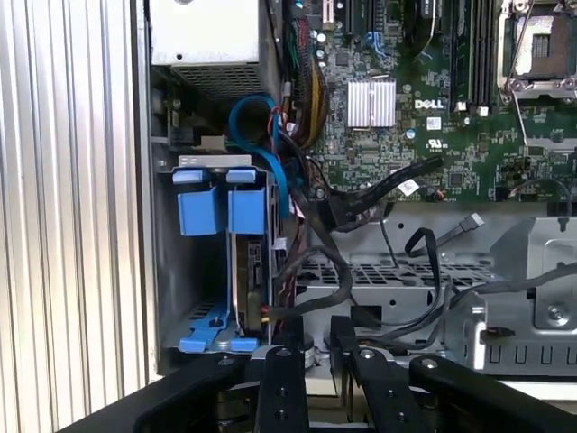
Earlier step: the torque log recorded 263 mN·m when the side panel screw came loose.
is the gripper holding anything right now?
The gripper doesn't appear to be holding anything, though its jaws are close to some black cables.

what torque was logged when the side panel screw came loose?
263 mN·m

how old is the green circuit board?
Can't tell its age from the photo.

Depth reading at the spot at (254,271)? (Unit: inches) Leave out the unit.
8.8

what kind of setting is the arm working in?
It's working over an opened desktop computer case with its internals exposed.

